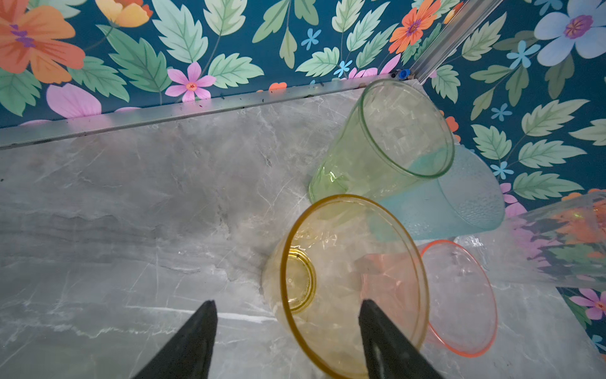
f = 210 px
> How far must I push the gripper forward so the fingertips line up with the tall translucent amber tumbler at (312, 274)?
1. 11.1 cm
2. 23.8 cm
1
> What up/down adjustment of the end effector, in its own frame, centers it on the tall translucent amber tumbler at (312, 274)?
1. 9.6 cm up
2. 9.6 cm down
2
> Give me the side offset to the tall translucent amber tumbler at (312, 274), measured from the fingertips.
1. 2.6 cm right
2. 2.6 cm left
1
